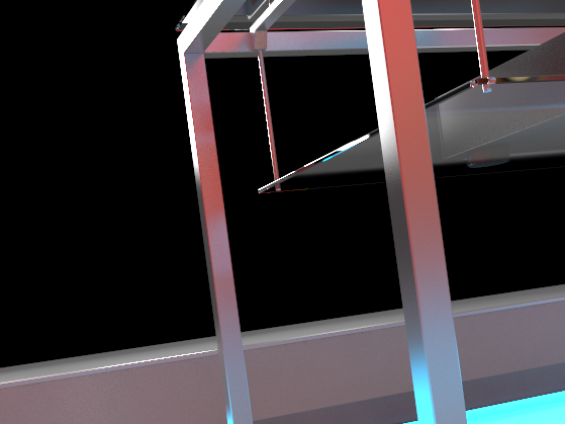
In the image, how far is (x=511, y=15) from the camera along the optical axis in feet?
4.08

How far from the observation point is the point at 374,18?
61cm

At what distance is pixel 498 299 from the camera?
2508 mm

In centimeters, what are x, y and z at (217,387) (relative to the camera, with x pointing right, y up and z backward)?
(-13, -35, -178)

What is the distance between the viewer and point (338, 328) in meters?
2.06

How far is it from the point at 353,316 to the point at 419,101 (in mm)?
2142

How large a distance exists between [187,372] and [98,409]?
182 mm

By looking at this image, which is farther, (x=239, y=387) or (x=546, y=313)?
(x=546, y=313)

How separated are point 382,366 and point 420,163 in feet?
4.44

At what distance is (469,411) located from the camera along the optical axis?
214 cm

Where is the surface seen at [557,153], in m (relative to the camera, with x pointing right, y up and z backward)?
(0.34, 0.07, -1.11)

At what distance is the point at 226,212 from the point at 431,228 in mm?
2084

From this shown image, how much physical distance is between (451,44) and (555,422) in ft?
3.18

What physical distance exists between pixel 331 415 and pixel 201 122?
3.72 ft

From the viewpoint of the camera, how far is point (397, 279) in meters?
2.81

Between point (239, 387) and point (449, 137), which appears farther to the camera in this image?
point (239, 387)

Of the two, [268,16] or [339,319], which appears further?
[339,319]

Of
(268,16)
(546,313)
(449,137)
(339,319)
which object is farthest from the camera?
(339,319)

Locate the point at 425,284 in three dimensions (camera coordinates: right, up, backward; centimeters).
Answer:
(9, -5, -59)

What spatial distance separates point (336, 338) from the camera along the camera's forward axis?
1872 millimetres

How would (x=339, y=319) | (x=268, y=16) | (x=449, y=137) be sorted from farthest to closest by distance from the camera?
(x=339, y=319) → (x=268, y=16) → (x=449, y=137)

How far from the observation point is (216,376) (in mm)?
1780

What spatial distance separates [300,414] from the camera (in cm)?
203
